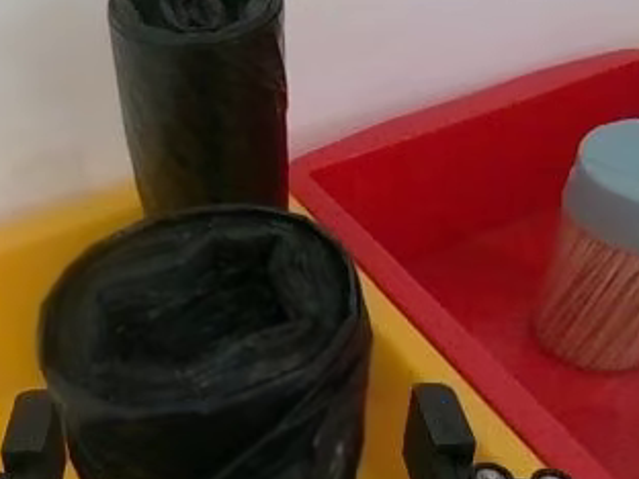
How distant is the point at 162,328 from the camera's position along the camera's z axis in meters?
0.123

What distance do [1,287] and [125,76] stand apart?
114 mm

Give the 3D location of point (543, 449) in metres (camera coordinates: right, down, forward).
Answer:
(0.059, 0.055, 0.216)

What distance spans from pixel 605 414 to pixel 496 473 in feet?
0.597

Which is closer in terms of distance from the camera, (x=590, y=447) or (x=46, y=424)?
(x=46, y=424)

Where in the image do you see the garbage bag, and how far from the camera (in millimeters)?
(207, 398), 107 millimeters

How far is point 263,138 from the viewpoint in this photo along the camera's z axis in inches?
8.08

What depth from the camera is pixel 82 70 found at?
0.864 feet

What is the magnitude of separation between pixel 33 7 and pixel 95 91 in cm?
3.6

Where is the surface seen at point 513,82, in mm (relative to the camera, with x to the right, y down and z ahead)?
(82, -66, 374)

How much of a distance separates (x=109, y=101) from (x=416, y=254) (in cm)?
15.9

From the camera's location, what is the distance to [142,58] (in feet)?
0.624

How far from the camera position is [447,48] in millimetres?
346

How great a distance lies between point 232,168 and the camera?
0.671ft

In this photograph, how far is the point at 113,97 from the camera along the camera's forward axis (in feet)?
0.902

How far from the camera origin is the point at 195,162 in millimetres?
202

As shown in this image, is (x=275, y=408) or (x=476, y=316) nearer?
(x=275, y=408)

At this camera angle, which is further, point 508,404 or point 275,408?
point 508,404
